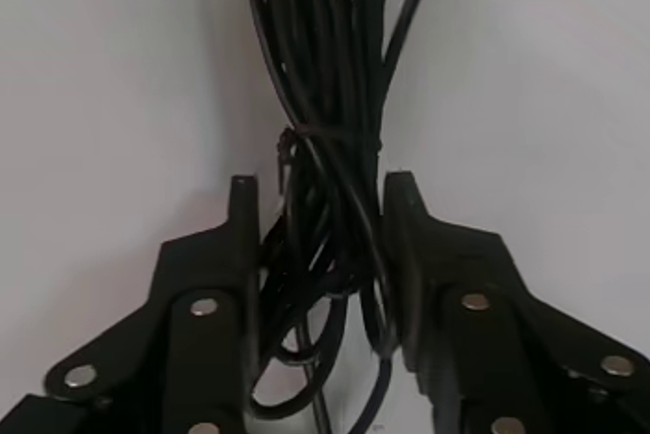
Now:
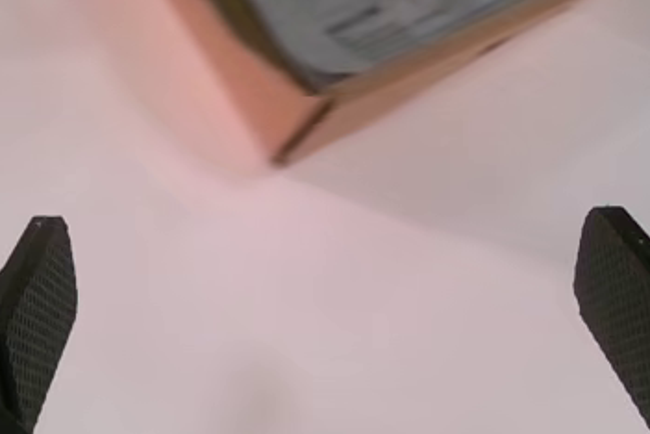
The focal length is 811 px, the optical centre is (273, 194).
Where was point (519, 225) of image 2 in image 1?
out of view
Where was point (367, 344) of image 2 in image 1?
[519, 52]
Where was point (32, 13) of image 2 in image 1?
out of view
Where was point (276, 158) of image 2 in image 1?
out of view
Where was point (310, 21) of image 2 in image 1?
out of view
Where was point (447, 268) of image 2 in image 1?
out of view
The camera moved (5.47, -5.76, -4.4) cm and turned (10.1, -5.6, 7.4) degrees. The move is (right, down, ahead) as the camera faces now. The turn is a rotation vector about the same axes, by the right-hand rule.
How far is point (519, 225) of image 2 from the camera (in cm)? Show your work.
Match in image 1: out of view, so can't triangulate
Depth ≈ 29.2 cm
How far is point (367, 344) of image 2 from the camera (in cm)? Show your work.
Match in image 1: (519, 52)
Lens distortion: small
Corrected for the turn = (519, 52) rotated by (-10.1, 5.6, -7.4) degrees = (591, 158)
Shift in x = 591 - 367 = 224 px
Pixels from centre = 591 - 273 = 318 px
Depth = (focal length · move right - pixels from centre · move ahead) / shift = (811 · 5.47 - 318 · (-4.4)) / 224 = (4436.17 - (-1399.2)) / 224 = 5835.37 / 224 = 26.1 cm
